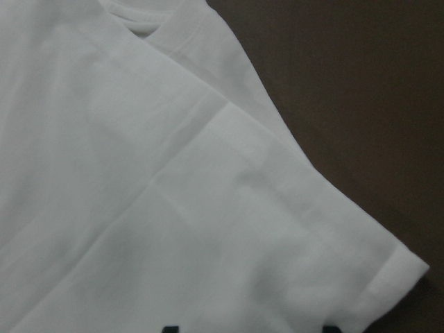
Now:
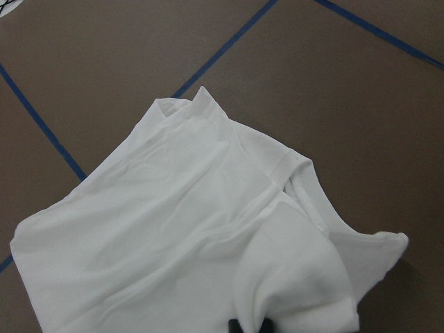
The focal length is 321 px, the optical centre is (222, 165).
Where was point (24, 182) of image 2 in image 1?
out of view
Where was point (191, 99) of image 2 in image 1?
out of view
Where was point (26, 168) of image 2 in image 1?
out of view
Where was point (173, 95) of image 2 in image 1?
out of view
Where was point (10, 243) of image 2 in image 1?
out of view
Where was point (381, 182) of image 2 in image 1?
out of view
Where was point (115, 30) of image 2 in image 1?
out of view
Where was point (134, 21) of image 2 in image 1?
out of view
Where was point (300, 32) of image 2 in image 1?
out of view
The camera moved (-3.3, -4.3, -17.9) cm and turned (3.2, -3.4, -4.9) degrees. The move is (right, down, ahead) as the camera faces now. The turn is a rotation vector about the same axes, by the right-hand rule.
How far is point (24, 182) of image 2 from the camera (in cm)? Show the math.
Match in image 1: out of view, so can't triangulate
Depth ≈ 45.6 cm
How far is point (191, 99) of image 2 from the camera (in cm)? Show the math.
Match in image 1: out of view, so can't triangulate
Depth ≈ 43.0 cm
